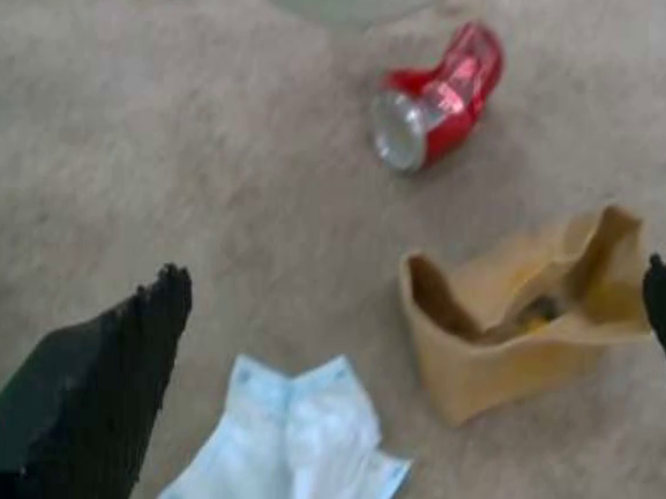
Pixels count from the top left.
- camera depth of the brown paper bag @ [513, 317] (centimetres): 37.4
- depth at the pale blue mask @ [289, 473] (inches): 11.9
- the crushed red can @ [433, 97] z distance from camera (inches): 18.0
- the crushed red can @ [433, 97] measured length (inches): 5.3
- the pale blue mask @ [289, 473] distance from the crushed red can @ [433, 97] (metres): 0.263
